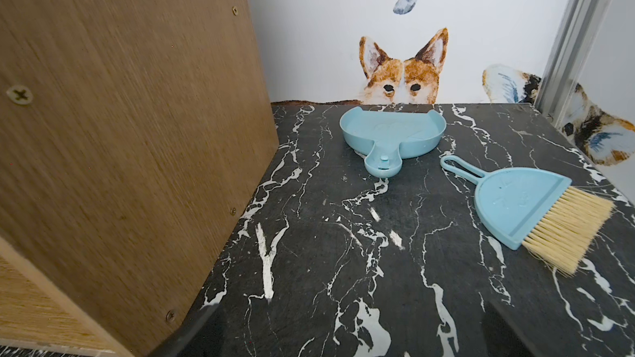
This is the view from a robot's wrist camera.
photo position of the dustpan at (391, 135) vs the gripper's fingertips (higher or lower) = Higher.
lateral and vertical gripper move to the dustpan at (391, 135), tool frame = Right 0.05 m, down 0.05 m.
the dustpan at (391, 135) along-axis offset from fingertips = 0.29 m.
